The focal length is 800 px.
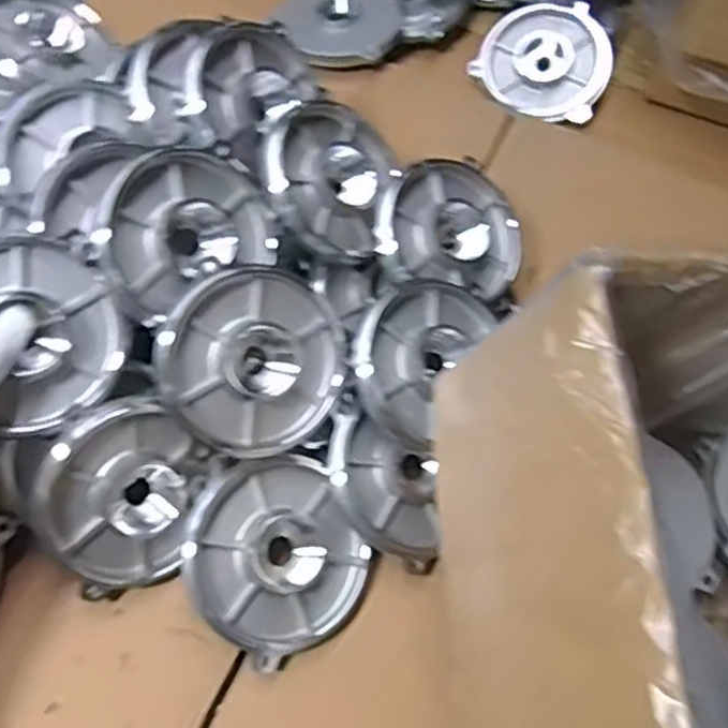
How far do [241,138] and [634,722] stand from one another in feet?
1.323

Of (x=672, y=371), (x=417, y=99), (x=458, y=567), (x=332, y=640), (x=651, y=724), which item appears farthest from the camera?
(x=417, y=99)

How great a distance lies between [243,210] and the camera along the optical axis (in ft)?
1.653

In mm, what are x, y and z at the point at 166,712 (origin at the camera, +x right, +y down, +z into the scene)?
(-113, 200, 471)

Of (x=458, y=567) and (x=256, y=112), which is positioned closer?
(x=458, y=567)

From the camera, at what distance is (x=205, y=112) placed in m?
0.518

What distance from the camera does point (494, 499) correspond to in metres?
0.381

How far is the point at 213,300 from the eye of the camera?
47.0cm

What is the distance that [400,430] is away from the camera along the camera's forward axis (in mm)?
513

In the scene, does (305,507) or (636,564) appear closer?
(636,564)

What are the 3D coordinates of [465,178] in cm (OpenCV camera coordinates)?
(7.5, -13.6, 57.7)

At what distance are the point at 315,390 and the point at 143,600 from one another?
0.165 meters

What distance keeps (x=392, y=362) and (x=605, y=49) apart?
1.369ft

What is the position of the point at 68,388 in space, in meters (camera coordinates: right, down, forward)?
(-0.169, 0.014, 0.463)

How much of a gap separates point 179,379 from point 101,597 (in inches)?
5.52

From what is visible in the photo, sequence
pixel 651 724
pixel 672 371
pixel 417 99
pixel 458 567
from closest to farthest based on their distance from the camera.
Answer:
pixel 651 724 < pixel 458 567 < pixel 672 371 < pixel 417 99

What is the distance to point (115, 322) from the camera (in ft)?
1.546

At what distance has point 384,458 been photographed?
513mm

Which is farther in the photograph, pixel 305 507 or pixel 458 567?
pixel 305 507

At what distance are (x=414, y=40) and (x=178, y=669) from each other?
0.568 meters

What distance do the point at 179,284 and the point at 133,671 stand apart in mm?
229

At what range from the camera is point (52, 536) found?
18.10 inches

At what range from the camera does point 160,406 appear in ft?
1.558
